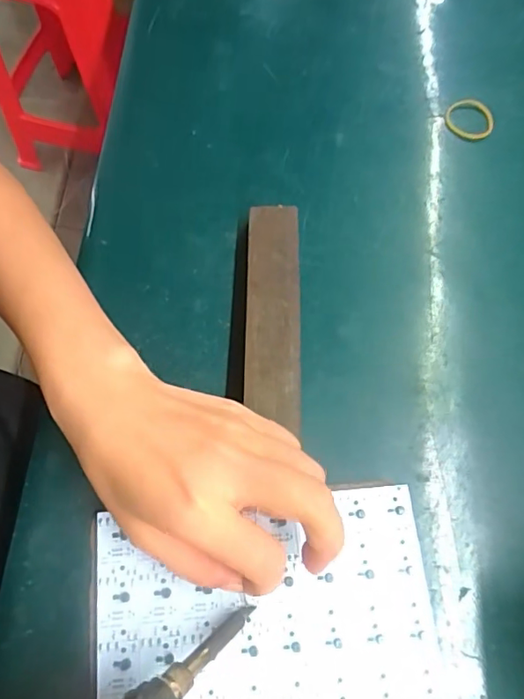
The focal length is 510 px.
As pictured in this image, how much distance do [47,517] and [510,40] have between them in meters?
0.484

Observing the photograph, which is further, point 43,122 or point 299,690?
point 43,122

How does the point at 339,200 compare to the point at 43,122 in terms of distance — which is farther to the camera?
the point at 43,122

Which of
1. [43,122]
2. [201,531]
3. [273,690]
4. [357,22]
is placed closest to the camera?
[201,531]

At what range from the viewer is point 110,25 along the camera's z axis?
0.887 meters

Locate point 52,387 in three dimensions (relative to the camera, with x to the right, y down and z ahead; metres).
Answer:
(-0.102, 0.019, 0.244)

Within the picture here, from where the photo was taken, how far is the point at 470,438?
0.997 feet

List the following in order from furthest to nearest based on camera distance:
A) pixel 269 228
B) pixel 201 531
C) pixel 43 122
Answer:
1. pixel 43 122
2. pixel 269 228
3. pixel 201 531

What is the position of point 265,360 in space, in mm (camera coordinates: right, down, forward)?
(2, 7, 290)

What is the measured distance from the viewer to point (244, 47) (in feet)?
1.333

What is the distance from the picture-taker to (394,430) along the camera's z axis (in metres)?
0.304

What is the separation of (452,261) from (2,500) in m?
0.390

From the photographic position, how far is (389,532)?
0.271m

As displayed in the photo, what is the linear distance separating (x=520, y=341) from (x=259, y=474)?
208mm

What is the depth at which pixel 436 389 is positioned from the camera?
1.033ft

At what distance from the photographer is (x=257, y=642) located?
25.0 cm

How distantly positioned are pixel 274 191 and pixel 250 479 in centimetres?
22.2

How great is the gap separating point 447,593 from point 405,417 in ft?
0.317

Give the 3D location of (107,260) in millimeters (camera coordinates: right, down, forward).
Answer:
(-104, -60, 341)

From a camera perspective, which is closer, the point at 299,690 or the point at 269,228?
the point at 299,690

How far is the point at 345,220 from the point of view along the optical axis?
1.168 ft

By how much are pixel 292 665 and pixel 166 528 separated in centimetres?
10.5

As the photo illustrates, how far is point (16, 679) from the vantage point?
0.808ft
